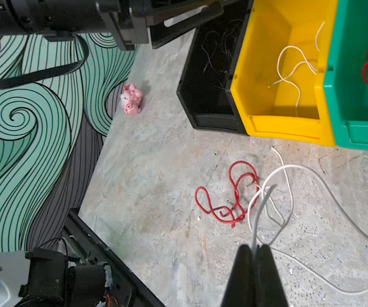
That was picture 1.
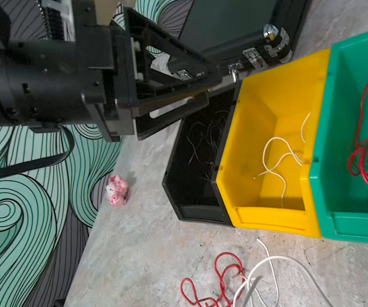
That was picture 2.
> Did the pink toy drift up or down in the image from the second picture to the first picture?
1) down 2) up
2
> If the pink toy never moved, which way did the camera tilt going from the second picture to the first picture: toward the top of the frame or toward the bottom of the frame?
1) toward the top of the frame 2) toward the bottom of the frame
2
